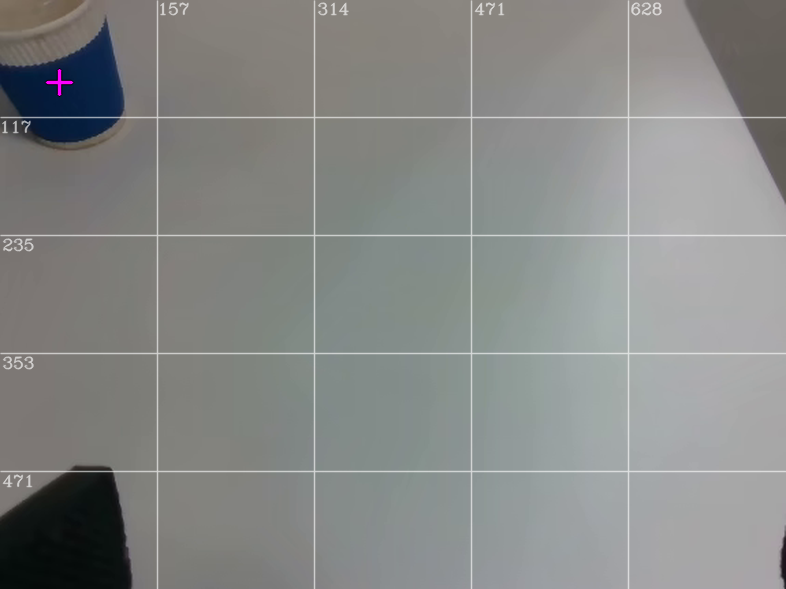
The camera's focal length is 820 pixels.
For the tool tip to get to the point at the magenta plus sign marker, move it 0.213m to the left, 0.026m up and 0.386m forward.
